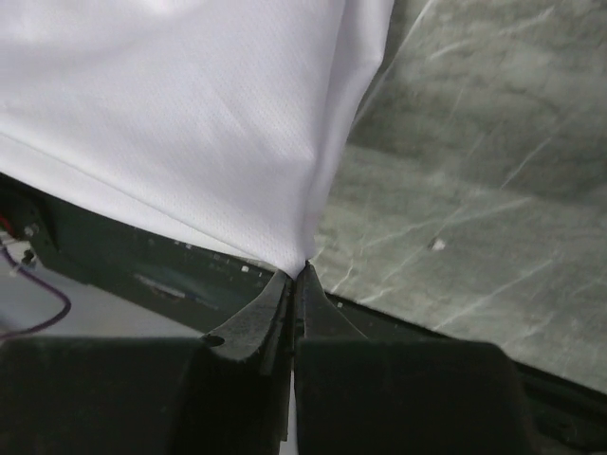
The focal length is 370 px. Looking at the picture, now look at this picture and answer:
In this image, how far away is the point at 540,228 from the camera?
18.6 cm

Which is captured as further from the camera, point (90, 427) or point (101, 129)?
point (101, 129)

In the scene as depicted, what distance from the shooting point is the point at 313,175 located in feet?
0.497

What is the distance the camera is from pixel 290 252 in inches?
5.29

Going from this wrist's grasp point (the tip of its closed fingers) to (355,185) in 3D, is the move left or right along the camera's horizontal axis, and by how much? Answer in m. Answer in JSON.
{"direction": "right", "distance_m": 0.030}

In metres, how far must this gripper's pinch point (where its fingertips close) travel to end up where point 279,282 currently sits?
0.031

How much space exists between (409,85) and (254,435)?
0.156 metres

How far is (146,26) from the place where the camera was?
162 millimetres

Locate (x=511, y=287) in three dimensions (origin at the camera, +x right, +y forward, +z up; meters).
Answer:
(0.115, 0.213, -0.036)

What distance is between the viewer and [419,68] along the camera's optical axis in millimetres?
164

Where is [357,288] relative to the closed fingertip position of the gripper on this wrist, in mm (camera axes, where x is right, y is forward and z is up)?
(37, 112, -26)

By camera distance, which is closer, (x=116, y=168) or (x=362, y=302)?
(x=116, y=168)

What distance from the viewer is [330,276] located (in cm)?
26.3

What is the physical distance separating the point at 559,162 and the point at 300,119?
0.387 ft

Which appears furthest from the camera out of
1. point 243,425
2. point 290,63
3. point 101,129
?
point 101,129

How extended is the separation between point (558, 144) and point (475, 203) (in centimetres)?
4.5

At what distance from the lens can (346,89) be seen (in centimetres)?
15.0

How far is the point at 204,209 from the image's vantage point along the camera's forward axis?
14.7 centimetres

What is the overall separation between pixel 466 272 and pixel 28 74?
0.249 m

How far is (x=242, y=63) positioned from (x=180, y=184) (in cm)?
5.4

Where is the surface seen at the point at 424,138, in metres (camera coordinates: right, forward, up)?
(0.055, 0.182, 0.042)

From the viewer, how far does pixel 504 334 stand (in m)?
0.235

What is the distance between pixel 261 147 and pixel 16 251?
43.7cm

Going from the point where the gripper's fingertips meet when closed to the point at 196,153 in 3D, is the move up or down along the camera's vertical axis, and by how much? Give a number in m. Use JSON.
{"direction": "up", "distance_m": 0.048}

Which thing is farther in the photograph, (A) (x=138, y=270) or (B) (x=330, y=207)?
(A) (x=138, y=270)

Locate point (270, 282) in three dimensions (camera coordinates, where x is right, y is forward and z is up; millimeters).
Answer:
(-13, 121, -18)

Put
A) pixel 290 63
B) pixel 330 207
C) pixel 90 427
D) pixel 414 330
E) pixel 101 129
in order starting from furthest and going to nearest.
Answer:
pixel 414 330
pixel 330 207
pixel 101 129
pixel 290 63
pixel 90 427
